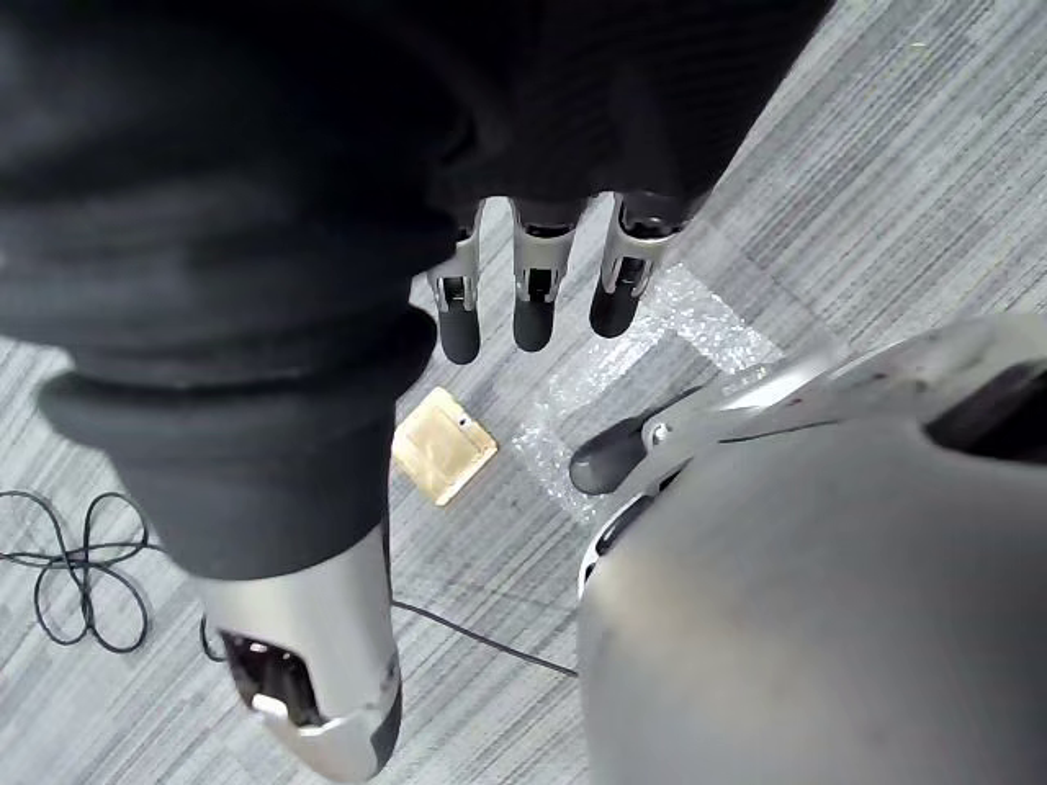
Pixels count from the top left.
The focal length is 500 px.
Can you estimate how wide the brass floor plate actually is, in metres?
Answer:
0.11
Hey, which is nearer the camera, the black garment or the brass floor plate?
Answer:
black garment
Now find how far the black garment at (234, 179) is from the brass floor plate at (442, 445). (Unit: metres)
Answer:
0.60
